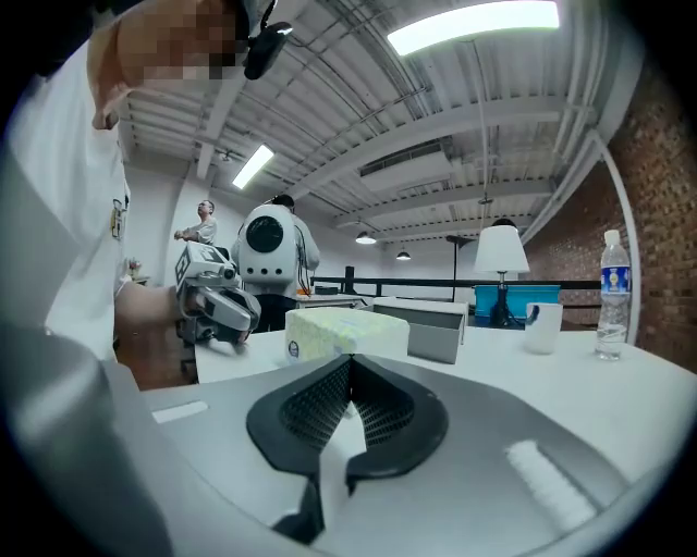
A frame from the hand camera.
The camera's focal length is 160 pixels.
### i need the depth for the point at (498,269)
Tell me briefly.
Estimated at 1.5 ft.

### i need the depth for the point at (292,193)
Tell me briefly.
Estimated at 10.8 ft.

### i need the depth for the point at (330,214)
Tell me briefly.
Estimated at 15.2 ft.

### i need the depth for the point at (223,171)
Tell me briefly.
Estimated at 8.5 ft.

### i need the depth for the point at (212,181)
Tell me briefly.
Estimated at 8.6 ft.

